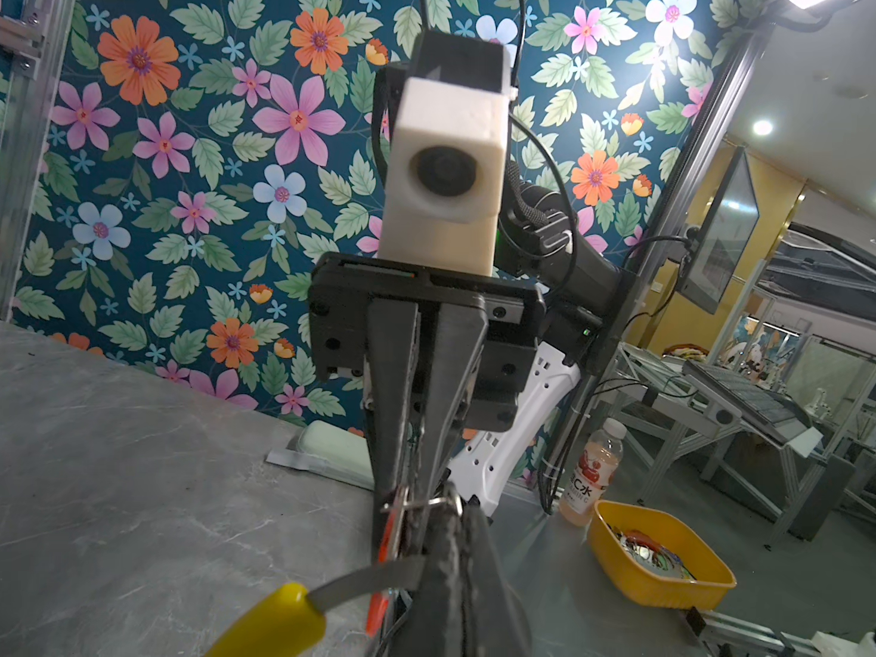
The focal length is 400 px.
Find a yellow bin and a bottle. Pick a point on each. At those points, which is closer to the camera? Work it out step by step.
Yellow bin: pixel (653, 591), depth ≈ 62.4 cm
Bottle: pixel (601, 454), depth ≈ 74.2 cm
Depths: 62.4 < 74.2
Answer: yellow bin
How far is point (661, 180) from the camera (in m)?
0.725
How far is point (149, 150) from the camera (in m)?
0.654
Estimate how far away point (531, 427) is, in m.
0.473
